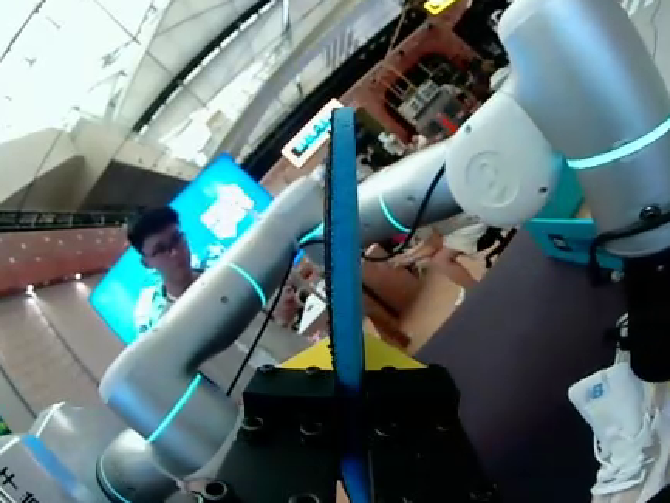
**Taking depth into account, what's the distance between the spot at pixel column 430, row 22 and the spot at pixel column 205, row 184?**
I get 6.460 meters.

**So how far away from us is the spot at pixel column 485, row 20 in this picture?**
Its depth is about 4.192 meters.

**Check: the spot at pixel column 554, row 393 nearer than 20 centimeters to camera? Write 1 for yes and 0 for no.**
0

